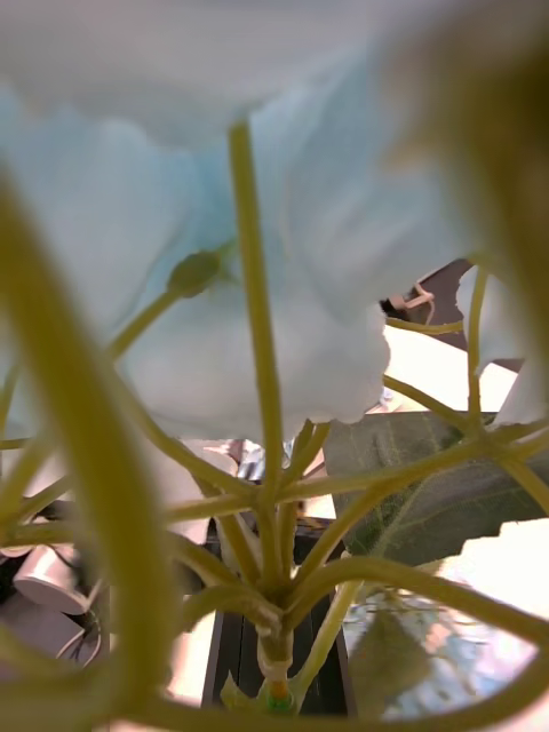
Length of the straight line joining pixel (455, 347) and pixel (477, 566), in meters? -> I get 0.421 m.
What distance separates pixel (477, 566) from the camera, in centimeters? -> Looks like 47.7 cm.
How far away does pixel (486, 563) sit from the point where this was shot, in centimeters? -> Pixel (486, 563) sits about 47.5 cm away.
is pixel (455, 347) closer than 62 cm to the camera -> no
